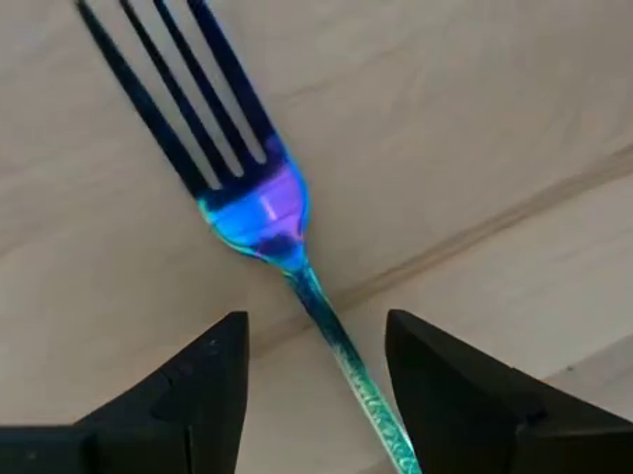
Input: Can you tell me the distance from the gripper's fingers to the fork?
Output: roughly 33 millimeters
